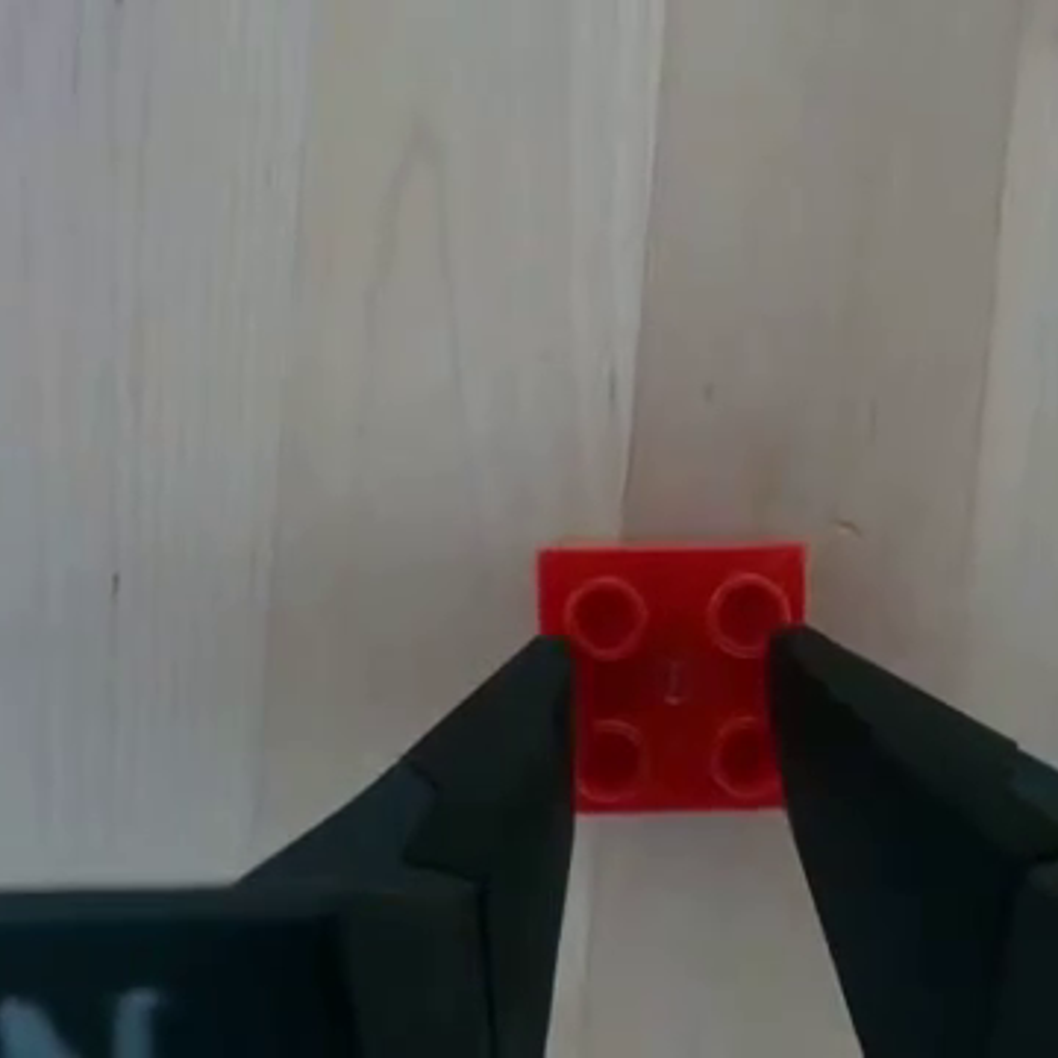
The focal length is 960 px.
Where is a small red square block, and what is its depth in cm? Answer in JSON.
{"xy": [674, 653], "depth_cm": 11.1}
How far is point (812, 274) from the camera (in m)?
0.124
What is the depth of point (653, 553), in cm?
11.2
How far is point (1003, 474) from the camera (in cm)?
12.6
